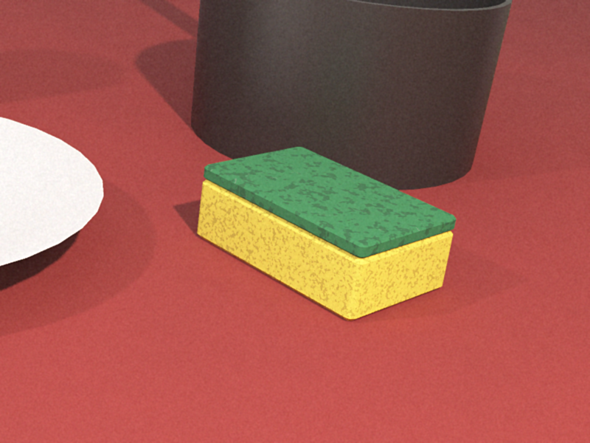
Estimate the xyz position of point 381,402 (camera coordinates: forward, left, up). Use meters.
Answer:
(0.365, -0.029, -0.061)

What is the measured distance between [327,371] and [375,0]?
0.355 m

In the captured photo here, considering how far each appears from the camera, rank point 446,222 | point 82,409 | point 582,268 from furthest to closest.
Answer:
point 582,268
point 446,222
point 82,409

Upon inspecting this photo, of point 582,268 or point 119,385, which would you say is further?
point 582,268

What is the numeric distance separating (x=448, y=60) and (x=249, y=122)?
105 mm

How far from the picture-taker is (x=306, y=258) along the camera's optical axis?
42.3 centimetres

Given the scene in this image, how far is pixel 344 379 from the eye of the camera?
37.5 cm

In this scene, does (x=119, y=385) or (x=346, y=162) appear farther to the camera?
(x=346, y=162)

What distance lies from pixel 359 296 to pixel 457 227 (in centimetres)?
12.7

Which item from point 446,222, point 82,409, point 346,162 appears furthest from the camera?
point 346,162

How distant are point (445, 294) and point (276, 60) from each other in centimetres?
15.6

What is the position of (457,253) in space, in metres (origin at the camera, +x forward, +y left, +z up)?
(0.492, -0.074, -0.015)

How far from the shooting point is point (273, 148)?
1.807 feet

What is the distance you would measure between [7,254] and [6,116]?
20.5cm

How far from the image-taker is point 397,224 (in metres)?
0.425

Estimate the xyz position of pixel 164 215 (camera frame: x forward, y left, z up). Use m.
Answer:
(0.487, 0.059, 0.003)

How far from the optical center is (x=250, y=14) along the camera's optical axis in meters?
0.535

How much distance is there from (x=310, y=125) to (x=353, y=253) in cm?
14.8

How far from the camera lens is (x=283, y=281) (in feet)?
1.426

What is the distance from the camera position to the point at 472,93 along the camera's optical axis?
1.843 ft

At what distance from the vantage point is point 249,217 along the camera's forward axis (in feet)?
1.450

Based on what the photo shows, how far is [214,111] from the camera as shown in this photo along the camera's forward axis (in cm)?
57.2
